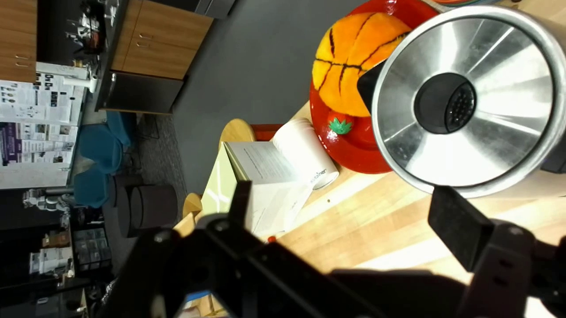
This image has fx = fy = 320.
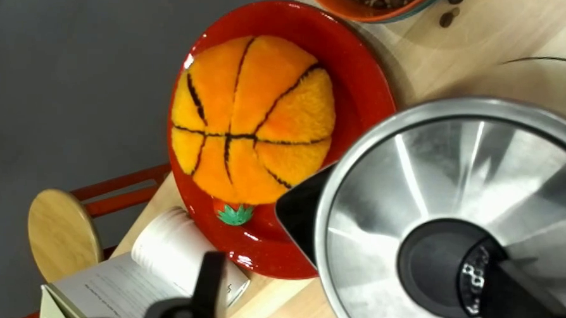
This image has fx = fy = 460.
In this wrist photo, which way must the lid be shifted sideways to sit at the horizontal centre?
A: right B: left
B
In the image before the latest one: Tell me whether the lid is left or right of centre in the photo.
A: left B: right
B
